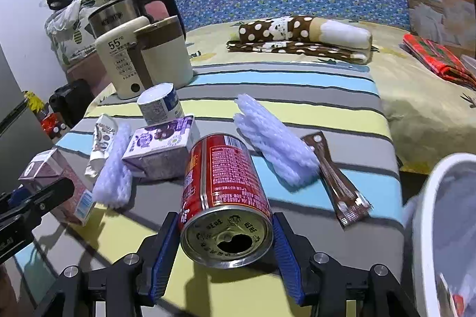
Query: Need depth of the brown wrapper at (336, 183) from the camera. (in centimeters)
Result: 14.7 centimeters.
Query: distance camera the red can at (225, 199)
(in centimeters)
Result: 10.4 centimeters.
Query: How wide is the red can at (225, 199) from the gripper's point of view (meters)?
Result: 0.047 meters.
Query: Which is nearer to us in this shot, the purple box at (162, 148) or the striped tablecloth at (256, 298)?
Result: The striped tablecloth.
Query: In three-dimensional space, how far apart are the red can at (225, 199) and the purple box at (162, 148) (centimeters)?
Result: 10.5 centimeters.
